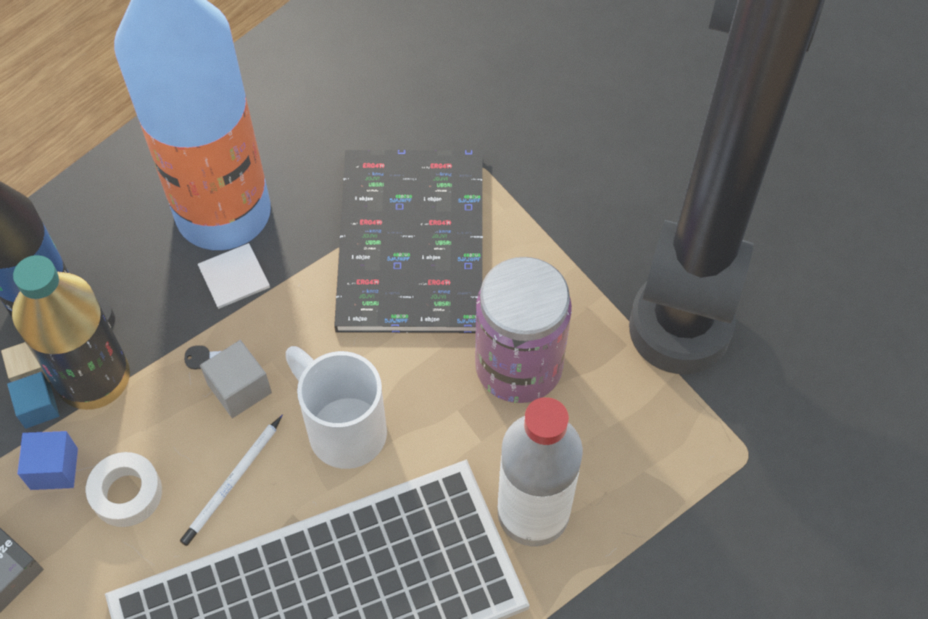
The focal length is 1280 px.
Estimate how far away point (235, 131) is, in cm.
103.2
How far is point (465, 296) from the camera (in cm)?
111.4
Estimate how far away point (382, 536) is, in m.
1.002
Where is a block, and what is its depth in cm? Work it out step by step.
Position in the image: (48, 460)
Edge pixels: (19, 460), (76, 460)
Size in the image = 76 - 19 = 57 px
True size ≈ 4.4 cm
Distance from the camera = focal length × true size / size in the image = 1280 × 4.4 / 57 = 98.8 cm
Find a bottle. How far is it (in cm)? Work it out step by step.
Position in the image: (539, 474)
Edge pixels: (500, 468), (578, 474)
Size in the image = √((578 - 500)² + (474 - 468)²) = 78 px
True size ≈ 5.6 cm
Distance from the camera = focal length × true size / size in the image = 1280 × 5.6 / 78 = 91.9 cm
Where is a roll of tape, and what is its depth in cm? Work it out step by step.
Position in the image: (116, 471)
Edge pixels: (93, 510), (154, 469)
Size in the image = √((154 - 93)² + (510 - 469)²) = 73 px
True size ≈ 5.6 cm
Distance from the camera = focal length × true size / size in the image = 1280 × 5.6 / 73 = 98.2 cm
